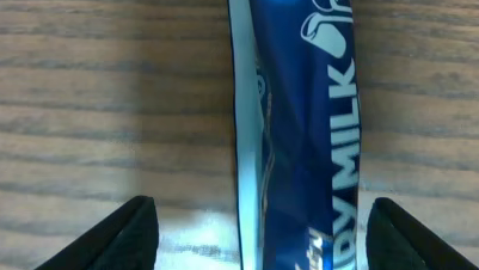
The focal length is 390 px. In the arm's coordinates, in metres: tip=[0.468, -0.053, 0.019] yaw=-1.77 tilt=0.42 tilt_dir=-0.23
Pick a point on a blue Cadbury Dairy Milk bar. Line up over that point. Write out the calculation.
Blue Cadbury Dairy Milk bar: at (298, 109)
Spot straight below the gripper: (255, 202)
Gap right in the picture ~ 0.010 m
Gap up in the picture ~ 0.027 m
Picture right, in the arm's axes = (cos(yaw), sin(yaw)) = (cos(-1.77), sin(-1.77)) = (-0.198, -0.980)
Picture up, in the arm's axes = (-sin(yaw), cos(yaw)) = (0.980, -0.198)
Move = gap right * picture right + gap up * picture up = 0.010 * (-0.198, -0.980) + 0.027 * (0.980, -0.198) = (0.024, -0.015) m
Target = tip + move = (0.468, -0.053) + (0.024, -0.015) = (0.492, -0.068) m
Length of the move = sqrt(0.024**2 + (-0.015)**2) = 0.028 m
Already lined up (within 0.02 m)? 0.028 >= 0.02, so no
